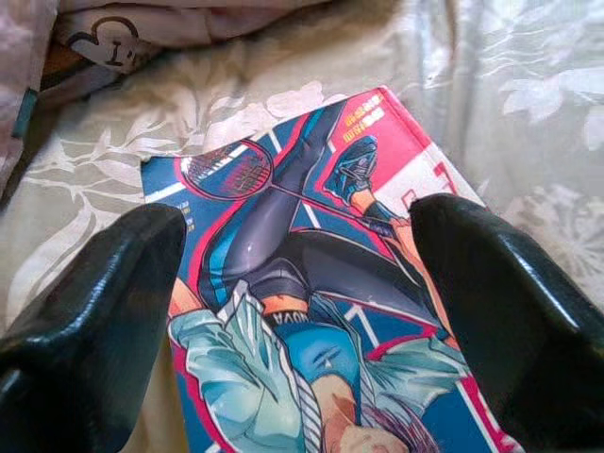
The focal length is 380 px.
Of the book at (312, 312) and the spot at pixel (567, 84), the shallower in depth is the book at (312, 312).
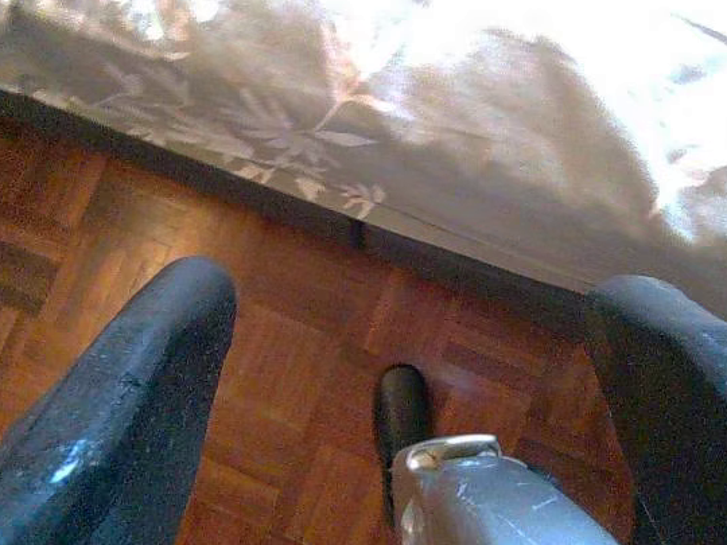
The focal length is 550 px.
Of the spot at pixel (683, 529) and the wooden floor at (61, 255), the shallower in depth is the spot at pixel (683, 529).
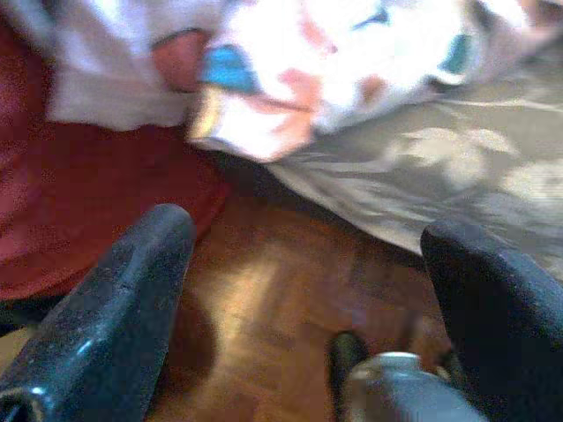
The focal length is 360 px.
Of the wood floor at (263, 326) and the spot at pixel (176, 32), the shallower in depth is the spot at pixel (176, 32).
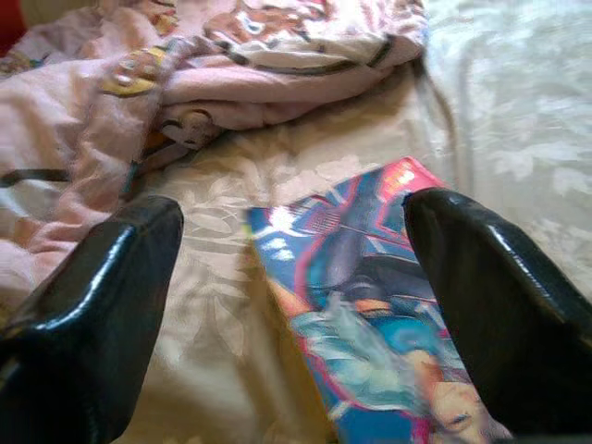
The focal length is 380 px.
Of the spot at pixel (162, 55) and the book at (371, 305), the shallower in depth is the book at (371, 305).
